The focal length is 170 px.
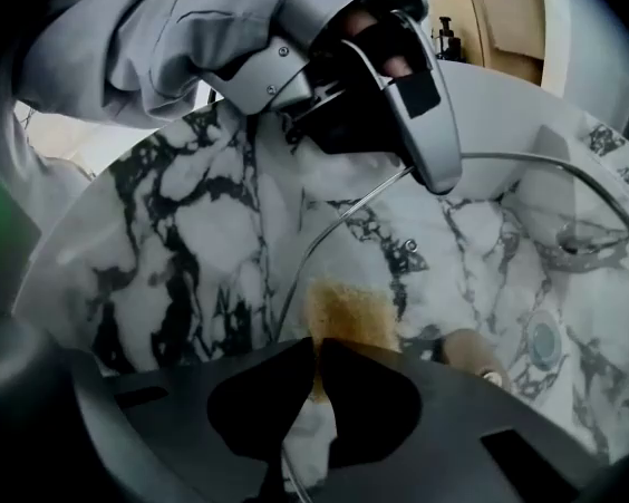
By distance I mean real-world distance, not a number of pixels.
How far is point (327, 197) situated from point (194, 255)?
0.665 ft

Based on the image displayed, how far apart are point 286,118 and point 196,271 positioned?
0.182m

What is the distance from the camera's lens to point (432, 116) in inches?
2.38

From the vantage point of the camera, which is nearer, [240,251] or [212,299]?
[212,299]

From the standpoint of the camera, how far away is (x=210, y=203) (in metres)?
0.090

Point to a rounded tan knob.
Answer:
(465,352)

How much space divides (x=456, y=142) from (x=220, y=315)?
17.2 centimetres

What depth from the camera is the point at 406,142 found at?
7.8 centimetres

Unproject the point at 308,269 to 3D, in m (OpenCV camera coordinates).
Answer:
(-0.007, 0.020, 0.183)

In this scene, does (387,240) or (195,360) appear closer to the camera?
(195,360)

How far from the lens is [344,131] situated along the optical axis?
0.112 metres

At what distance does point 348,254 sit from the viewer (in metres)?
0.182

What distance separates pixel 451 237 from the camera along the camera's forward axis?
0.161 meters

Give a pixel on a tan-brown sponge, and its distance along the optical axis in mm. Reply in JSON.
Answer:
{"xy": [348, 308], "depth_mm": 122}

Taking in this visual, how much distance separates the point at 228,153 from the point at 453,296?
0.219 metres

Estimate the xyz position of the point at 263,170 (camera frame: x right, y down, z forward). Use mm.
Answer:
(-46, -74, 142)

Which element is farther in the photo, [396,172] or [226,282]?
[396,172]

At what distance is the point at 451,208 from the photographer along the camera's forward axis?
18.5 cm

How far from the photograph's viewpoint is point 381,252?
173 mm

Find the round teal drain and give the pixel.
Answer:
(543,339)
